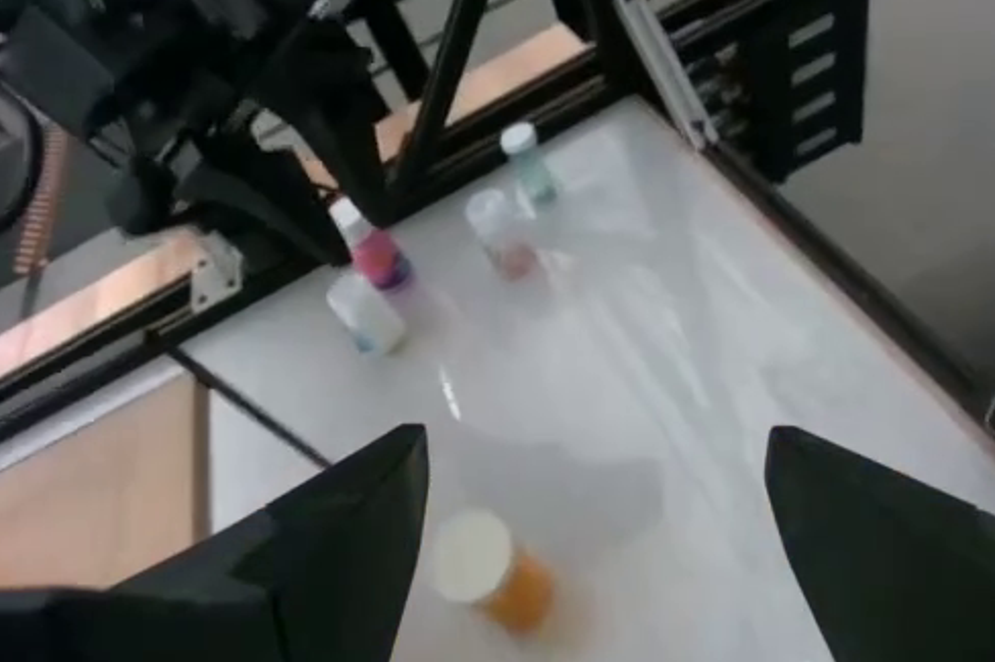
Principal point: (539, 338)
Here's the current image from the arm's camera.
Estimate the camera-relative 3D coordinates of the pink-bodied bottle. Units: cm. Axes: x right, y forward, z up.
[-12.4, 51.8, 5.8]
